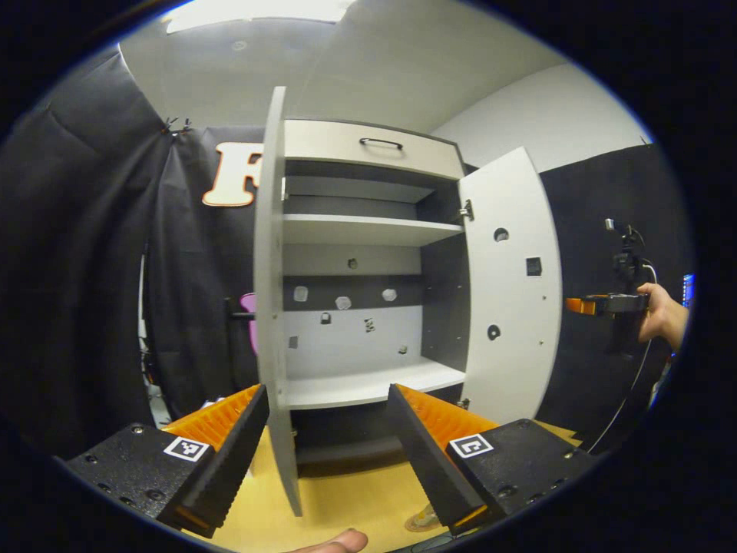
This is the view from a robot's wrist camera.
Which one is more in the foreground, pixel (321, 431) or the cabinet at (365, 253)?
pixel (321, 431)
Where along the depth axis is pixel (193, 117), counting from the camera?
1.48 m
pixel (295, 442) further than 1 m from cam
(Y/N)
N
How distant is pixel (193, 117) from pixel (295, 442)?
2.98 m
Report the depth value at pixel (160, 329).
0.59 m
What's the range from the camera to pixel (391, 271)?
0.87 m
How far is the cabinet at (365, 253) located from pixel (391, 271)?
0.12 m
